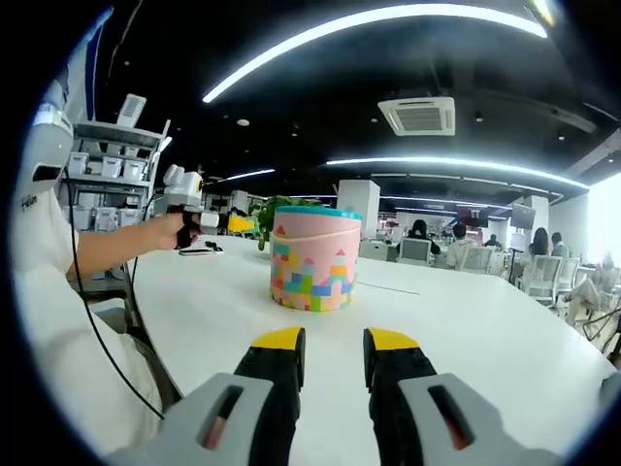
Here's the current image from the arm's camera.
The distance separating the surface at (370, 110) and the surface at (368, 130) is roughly 22.7 inches.
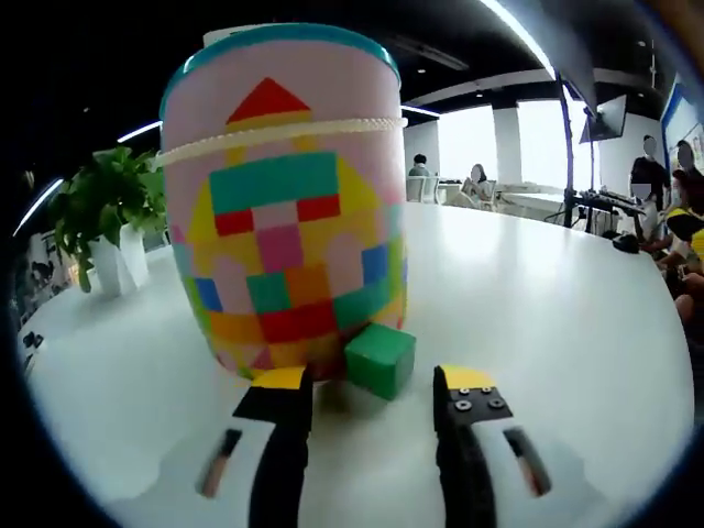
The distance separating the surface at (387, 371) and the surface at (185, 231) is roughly 5.0 inches.
